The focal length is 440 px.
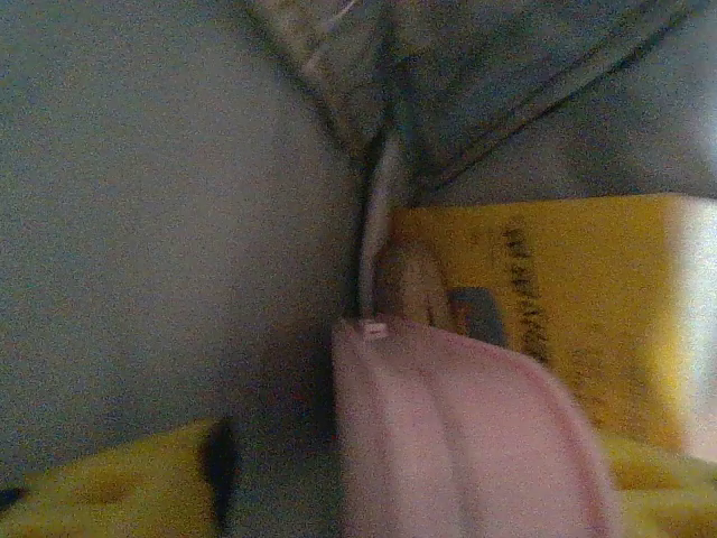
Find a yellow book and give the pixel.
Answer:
[583, 291]

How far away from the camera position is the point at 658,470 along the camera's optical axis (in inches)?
2.61

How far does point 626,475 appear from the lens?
0.069 metres

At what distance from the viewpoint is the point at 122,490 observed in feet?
0.228

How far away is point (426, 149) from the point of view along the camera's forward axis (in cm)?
24.6

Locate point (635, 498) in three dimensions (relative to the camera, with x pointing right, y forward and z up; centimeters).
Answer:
(3.7, 5.9, -3.1)

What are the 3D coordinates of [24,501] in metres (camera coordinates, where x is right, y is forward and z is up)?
(-0.047, 0.060, -0.032)

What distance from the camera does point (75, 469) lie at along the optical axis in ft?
0.224

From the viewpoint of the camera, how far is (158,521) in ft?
0.196

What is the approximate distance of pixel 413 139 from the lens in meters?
0.254

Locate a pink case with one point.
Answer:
(471, 437)

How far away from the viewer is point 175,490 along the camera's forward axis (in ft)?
0.212
